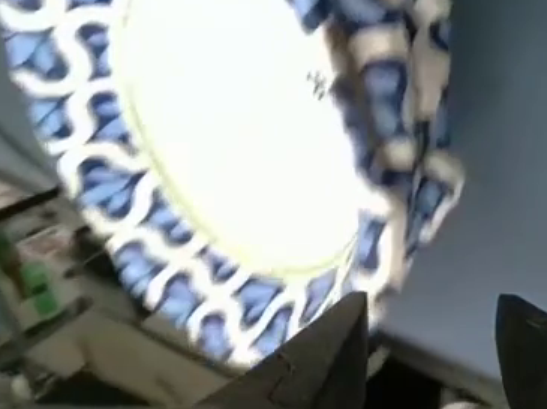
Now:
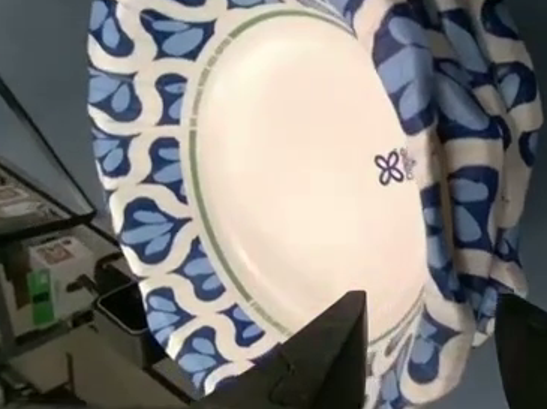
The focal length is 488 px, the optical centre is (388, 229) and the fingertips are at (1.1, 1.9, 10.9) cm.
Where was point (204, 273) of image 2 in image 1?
[170, 221]
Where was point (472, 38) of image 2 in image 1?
out of view
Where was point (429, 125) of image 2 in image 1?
[324, 19]
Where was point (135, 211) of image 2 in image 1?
[88, 172]
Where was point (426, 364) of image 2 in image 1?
[369, 257]
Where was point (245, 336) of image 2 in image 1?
[219, 275]
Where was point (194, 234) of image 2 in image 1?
[153, 185]
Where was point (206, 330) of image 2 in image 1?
[180, 276]
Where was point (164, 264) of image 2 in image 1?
[128, 219]
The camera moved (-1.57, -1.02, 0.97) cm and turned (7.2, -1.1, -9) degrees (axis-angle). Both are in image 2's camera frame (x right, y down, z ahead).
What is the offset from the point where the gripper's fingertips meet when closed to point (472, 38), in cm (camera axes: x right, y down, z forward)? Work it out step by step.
In image 1: out of view, so can't triangulate
Estimated depth: about 10.7 cm
Right of the camera = (x - centre x) * depth / focal length = (472 - 388) * 10.7 / 488 = 1.8 cm
Down from the camera = (y - centre y) * depth / focal length = (38 - 229) * 10.7 / 488 = -4.2 cm
From the fingertips = (right, down, depth) - fingertips = (1.8, -4.2, 10.7) - (1.1, 1.9, 10.9) = (0.7, -6.1, -0.2) cm
Between the fingers? no
